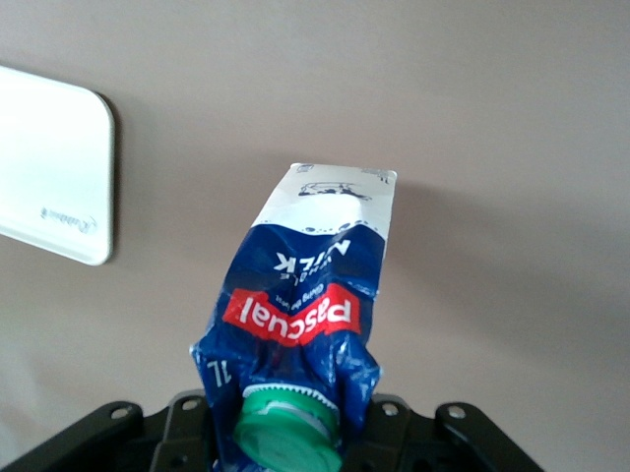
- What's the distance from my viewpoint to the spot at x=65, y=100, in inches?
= 17.3
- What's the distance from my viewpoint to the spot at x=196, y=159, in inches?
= 16.6
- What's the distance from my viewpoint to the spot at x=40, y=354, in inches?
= 23.7
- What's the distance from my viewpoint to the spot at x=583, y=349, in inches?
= 14.8
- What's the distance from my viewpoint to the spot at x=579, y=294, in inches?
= 14.2
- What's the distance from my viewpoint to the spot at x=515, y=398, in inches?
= 16.2
